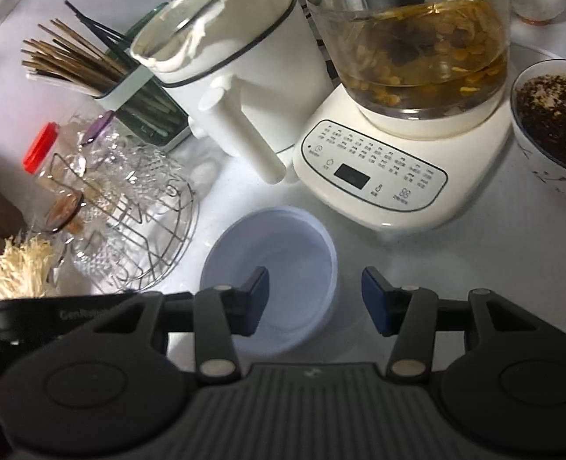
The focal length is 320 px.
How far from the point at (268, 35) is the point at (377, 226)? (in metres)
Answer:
0.18m.
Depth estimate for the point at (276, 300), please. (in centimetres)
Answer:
28cm.
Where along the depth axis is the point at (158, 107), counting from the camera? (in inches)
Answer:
16in.
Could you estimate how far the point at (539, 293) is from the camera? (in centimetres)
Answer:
18cm.
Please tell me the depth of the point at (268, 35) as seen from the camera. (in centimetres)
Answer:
24cm.
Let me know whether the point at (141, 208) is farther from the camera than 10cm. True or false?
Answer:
True.
